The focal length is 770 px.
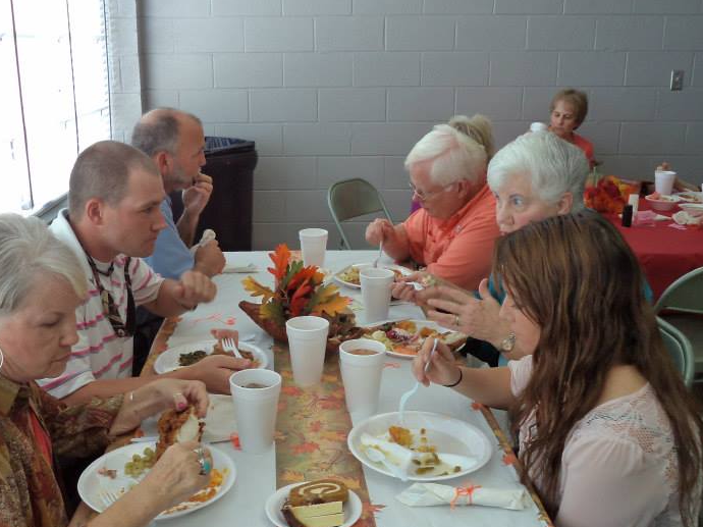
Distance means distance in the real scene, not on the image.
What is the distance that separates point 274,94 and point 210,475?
3972 millimetres

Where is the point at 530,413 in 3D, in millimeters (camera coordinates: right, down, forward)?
(350, 294, 1525)

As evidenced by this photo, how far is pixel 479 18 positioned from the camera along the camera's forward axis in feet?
16.3

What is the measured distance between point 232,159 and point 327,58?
0.97 metres

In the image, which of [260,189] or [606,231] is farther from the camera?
[260,189]

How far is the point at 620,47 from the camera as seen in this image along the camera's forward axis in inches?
201

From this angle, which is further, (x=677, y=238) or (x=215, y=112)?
(x=215, y=112)

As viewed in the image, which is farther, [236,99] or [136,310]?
[236,99]

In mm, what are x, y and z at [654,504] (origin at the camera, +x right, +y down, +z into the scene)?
(504, 401, 1305)

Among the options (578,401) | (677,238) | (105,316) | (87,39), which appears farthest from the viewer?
(87,39)

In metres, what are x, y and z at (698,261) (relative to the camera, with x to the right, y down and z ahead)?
(1.39, -0.01, 3.17)

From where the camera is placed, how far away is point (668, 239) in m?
3.38

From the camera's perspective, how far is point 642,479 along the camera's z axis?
1.28m

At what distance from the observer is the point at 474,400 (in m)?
1.72

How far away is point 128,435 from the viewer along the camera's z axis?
1556mm

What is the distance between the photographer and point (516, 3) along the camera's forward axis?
16.3 ft

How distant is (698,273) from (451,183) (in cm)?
92

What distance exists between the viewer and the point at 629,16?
16.6 feet

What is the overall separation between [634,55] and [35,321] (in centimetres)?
477

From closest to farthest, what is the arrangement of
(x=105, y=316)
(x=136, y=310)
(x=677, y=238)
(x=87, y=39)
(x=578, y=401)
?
1. (x=578, y=401)
2. (x=105, y=316)
3. (x=136, y=310)
4. (x=677, y=238)
5. (x=87, y=39)

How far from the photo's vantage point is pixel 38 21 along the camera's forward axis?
11.7ft

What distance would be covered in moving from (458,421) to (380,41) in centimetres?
384

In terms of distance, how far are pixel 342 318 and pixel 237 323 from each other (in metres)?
0.38
